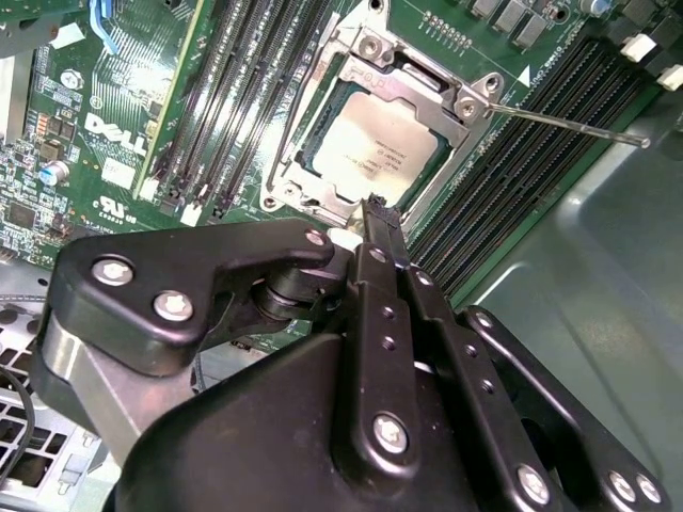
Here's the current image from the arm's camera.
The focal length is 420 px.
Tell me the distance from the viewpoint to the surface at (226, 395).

about 0.064 m

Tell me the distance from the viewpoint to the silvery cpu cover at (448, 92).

about 0.170 m

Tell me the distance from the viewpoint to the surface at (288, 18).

about 0.156 m

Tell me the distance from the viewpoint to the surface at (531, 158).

about 0.187 m

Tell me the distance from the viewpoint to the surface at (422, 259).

about 0.216 m

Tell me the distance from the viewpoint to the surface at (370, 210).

about 0.155 m

